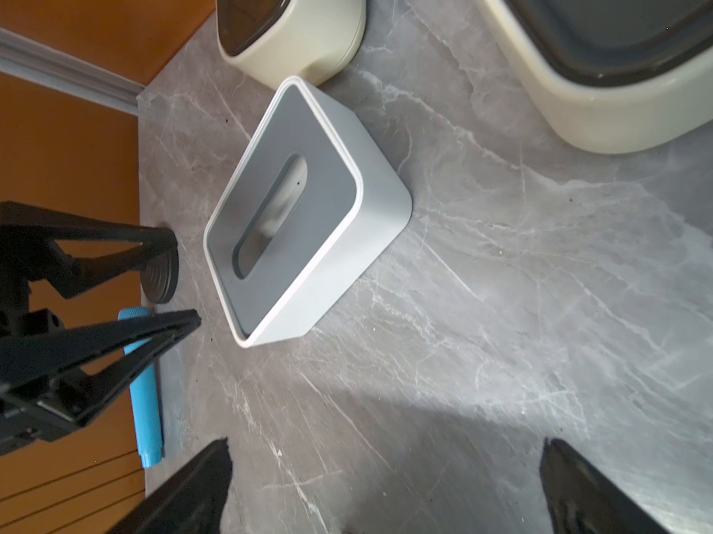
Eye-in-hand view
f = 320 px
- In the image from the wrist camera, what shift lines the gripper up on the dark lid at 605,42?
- right 7.6 cm / up 10.7 cm
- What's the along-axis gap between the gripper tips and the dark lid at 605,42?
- about 7.3 cm
